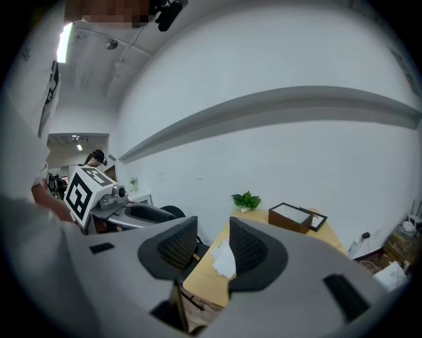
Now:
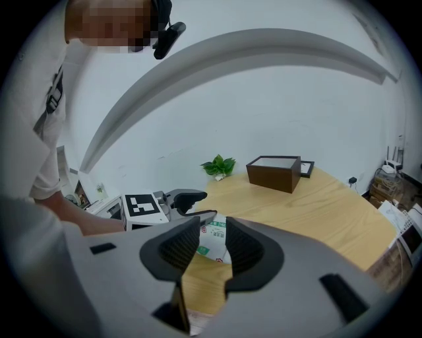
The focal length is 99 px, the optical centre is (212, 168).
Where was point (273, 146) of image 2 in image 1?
[297, 194]
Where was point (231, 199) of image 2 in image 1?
hidden
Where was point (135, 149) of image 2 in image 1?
[178, 165]
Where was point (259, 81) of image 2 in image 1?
[296, 135]
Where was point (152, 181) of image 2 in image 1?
[185, 195]
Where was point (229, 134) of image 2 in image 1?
[261, 177]
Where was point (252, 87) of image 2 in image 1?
[289, 140]
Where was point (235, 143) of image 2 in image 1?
[264, 185]
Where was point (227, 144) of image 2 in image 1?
[258, 184]
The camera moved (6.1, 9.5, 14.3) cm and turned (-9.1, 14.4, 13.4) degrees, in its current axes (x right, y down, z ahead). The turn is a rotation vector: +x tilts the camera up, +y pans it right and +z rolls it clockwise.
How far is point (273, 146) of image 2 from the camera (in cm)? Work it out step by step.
In image 1: (297, 194)
Lens distortion: too large to triangulate
Depth by eye ≈ 54.3 cm
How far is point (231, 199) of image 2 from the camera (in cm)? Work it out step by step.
In image 1: hidden, so can't triangulate
Depth by eye ≈ 41.3 cm
